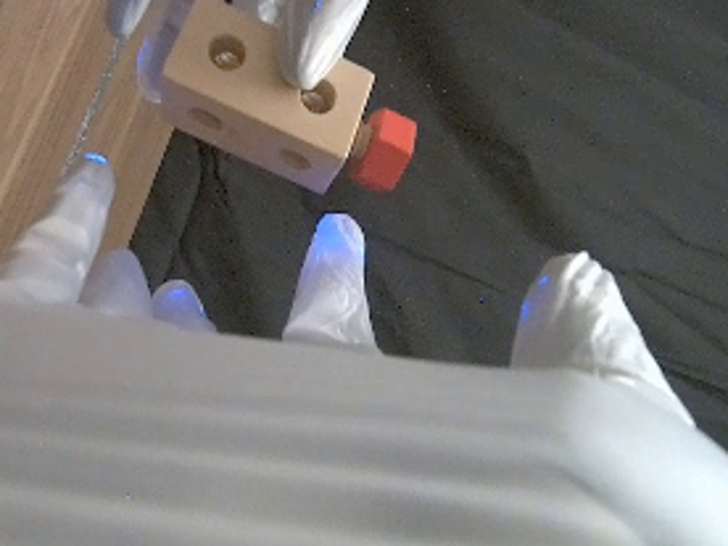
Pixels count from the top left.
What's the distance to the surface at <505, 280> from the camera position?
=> Roughly 77.2 centimeters
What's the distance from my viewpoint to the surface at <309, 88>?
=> Roughly 18.3 centimeters
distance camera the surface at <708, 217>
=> Roughly 87.3 centimeters
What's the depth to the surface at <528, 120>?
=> Roughly 83.7 centimeters
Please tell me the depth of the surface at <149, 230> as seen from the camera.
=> Roughly 65.0 centimeters
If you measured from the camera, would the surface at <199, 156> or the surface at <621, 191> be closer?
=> The surface at <199, 156>
